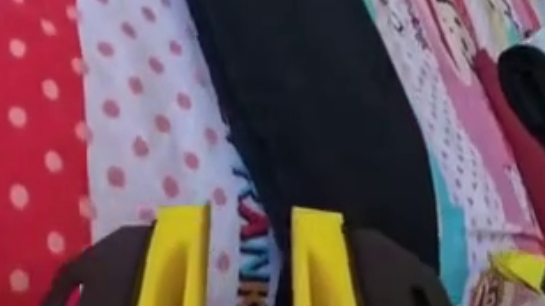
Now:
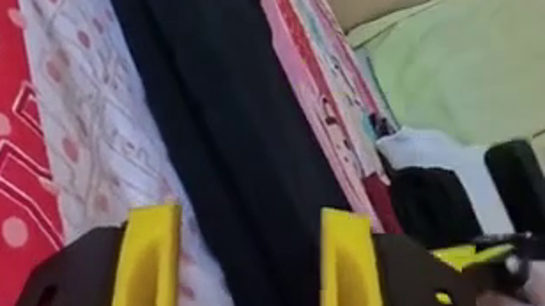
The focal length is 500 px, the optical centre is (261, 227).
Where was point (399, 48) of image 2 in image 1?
out of view
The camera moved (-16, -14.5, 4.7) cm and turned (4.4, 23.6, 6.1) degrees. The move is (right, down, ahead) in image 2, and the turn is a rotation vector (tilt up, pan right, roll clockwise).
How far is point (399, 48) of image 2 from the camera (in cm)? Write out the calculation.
Same point in image 1: out of view, so can't triangulate
Depth by eye ≈ 228.3 cm
